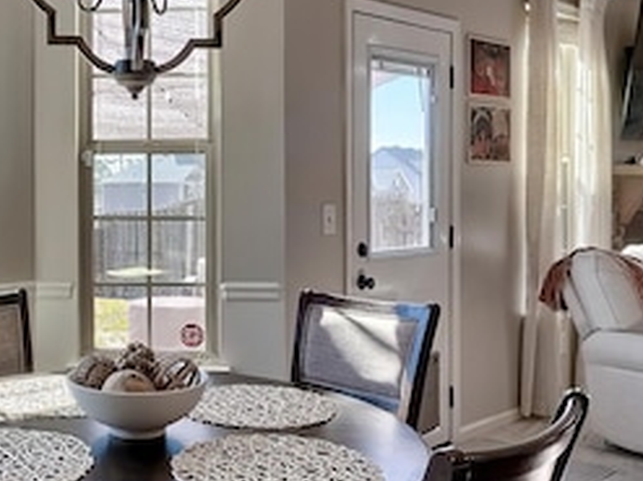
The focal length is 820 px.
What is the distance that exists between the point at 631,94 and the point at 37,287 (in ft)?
13.7

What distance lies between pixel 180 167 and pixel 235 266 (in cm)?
46

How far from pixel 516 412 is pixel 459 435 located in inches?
24.5

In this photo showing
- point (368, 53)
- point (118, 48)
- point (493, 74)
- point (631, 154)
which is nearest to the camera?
point (118, 48)

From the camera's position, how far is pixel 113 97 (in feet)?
10.5

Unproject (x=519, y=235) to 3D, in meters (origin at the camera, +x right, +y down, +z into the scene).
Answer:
(1.01, -0.04, 4.80)

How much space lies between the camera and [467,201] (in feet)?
14.4

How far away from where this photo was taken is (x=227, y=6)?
183cm

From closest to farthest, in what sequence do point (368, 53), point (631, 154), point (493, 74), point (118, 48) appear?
1. point (118, 48)
2. point (368, 53)
3. point (493, 74)
4. point (631, 154)

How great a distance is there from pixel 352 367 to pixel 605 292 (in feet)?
7.47

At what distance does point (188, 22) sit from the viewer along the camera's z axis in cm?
327

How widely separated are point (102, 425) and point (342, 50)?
2247mm

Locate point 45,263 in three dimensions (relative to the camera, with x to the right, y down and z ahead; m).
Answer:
(-1.11, 0.10, 3.16)

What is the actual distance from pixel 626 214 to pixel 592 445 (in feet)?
6.59

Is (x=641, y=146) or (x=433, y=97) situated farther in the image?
(x=641, y=146)

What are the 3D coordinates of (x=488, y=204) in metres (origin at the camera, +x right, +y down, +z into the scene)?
(0.82, -0.20, 4.58)

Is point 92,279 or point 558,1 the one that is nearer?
point 92,279

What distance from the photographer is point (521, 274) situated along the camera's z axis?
482 cm

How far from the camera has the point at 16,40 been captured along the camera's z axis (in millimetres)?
3020

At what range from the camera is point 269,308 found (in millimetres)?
3291

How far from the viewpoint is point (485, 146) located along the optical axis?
453 centimetres

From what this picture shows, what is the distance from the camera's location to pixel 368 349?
7.99ft

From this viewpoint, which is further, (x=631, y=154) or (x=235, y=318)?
(x=631, y=154)
